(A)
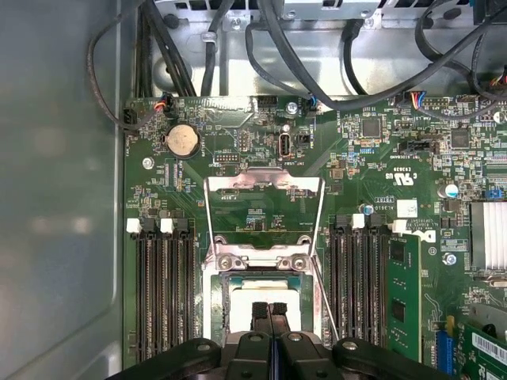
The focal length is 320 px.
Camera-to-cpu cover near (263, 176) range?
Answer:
Somewhere near 203 mm.
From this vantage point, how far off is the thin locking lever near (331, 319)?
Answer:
Around 197 mm.
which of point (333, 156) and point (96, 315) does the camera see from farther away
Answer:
Point (333, 156) is deeper.
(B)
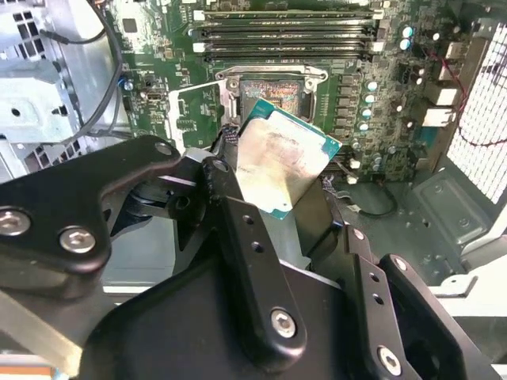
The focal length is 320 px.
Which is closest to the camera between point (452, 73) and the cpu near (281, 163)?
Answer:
Closer: the cpu near (281, 163)
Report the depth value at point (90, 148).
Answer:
I'd estimate 352 mm.
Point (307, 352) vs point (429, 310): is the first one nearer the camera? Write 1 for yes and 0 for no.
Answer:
1
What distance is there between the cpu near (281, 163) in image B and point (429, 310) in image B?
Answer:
82 mm
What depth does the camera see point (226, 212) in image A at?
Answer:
Looks like 204 mm.
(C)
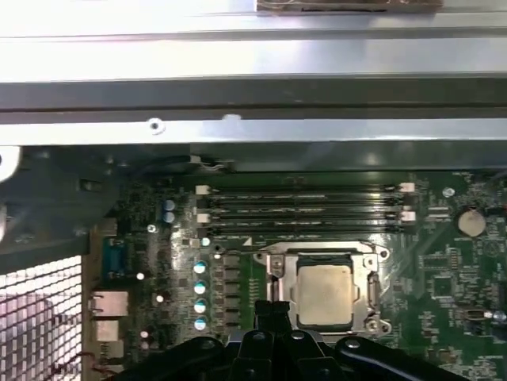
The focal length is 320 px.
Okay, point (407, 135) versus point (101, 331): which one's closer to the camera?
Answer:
That would be point (407, 135).
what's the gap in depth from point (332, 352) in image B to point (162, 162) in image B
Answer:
By about 29 mm.
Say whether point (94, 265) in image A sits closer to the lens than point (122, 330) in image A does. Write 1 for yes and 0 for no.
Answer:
1
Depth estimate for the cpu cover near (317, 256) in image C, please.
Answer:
The camera is 234 mm from the cpu cover near (317, 256) in image C.
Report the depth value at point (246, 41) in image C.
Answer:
Depth: 272 mm.
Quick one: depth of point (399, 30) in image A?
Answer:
I'd estimate 221 mm.
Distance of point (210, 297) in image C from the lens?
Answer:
The camera is 236 mm from point (210, 297) in image C.
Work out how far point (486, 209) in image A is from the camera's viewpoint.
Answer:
Estimated at 192 mm.
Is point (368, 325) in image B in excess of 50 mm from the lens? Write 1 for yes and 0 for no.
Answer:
1
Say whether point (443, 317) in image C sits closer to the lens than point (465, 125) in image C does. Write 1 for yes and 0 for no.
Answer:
0
